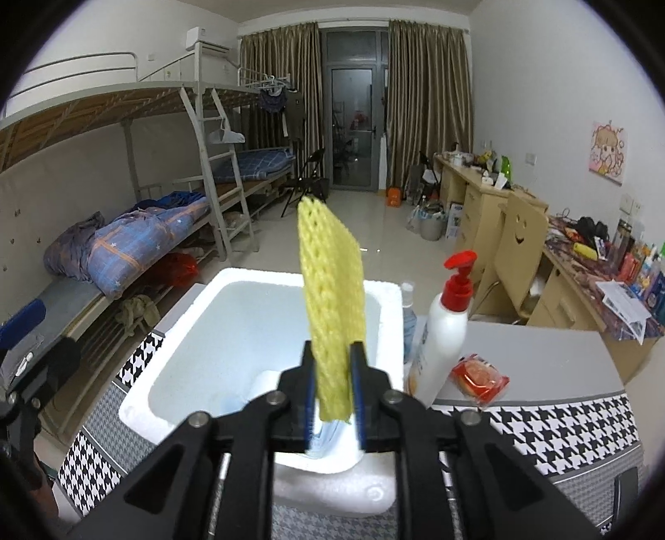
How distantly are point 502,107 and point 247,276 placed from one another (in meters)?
2.895

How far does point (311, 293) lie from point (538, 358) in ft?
1.391

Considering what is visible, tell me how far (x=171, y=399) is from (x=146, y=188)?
2.482 meters

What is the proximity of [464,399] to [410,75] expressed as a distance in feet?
12.090

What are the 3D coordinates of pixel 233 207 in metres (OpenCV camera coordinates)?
(-1.076, -0.813, 2.527)

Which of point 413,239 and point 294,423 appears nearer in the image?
point 294,423

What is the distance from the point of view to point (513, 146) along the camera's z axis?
164.7 cm

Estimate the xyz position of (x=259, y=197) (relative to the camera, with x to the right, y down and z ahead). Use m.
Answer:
(-0.893, -1.041, 2.912)

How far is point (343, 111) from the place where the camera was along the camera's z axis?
3.052m

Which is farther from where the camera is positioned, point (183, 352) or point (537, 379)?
point (537, 379)

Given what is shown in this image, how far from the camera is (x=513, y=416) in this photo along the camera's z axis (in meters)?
0.240

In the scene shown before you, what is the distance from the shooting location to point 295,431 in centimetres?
6.6

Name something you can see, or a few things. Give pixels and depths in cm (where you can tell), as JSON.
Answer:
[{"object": "yellow foam net sleeve", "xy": [331, 308]}, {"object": "pump bottle", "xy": [441, 332], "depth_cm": 21.1}, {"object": "white foam box", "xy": [374, 494], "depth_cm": 8.4}]

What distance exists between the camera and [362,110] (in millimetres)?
2984

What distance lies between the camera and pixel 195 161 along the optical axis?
2504mm

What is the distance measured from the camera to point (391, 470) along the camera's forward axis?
0.094 meters

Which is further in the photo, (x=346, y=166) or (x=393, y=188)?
(x=346, y=166)

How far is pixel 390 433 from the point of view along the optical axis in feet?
0.217
